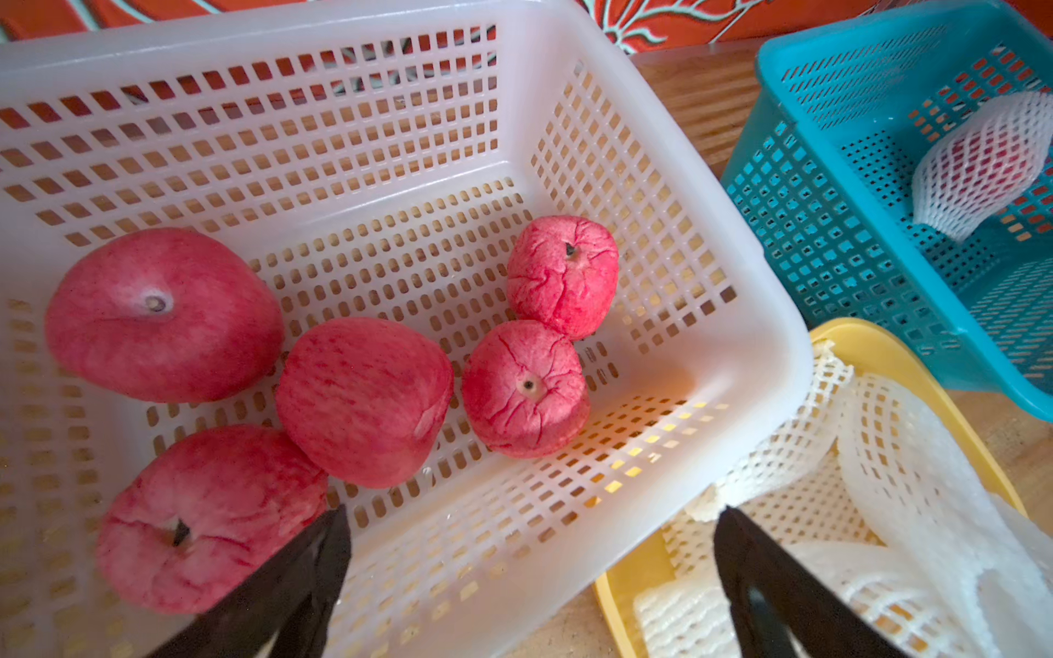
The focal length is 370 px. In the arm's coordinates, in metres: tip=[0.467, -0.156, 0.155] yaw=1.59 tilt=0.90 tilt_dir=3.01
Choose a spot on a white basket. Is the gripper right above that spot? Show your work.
White basket: pixel (360, 138)
Where the gripper would land: (500, 511)
Gap right in the image: about -0.093 m
Gap up in the image: about 0.196 m
Image right, in the arm's axes = (cos(yaw), sin(yaw)) = (cos(1.59), sin(1.59)) = (-0.019, 1.000)
Image up, in the arm's axes = (-sin(yaw), cos(yaw)) = (-1.000, -0.019)
Move = gap right * image right + gap up * image up = -0.093 * (-0.019, 1.000) + 0.196 * (-1.000, -0.019) = (-0.194, -0.097) m
Goal = tip + move = (0.467, -0.156) + (-0.194, -0.097) = (0.273, -0.253) m
Length of the move = sqrt((-0.194)^2 + (-0.097)^2) = 0.217 m
Lined up (within 0.02 m)? 0.217 >= 0.02, so no
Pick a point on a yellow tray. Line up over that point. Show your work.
Yellow tray: pixel (868, 348)
Where the gripper would land: (500, 511)
Gap right in the image: about 0.233 m
Gap up in the image: about 0.085 m
Image right, in the arm's axes = (cos(yaw), sin(yaw)) = (cos(1.59), sin(1.59)) = (-0.019, 1.000)
Image up, in the arm's axes = (-sin(yaw), cos(yaw)) = (-1.000, -0.019)
Move = gap right * image right + gap up * image up = 0.233 * (-0.019, 1.000) + 0.085 * (-1.000, -0.019) = (-0.089, 0.231) m
Goal = tip + move = (0.467, -0.156) + (-0.089, 0.231) = (0.378, 0.075) m
Length of the move = sqrt((-0.089)^2 + 0.231^2) = 0.248 m
Lined up before the move (within 0.02 m)? 0.248 >= 0.02, so no
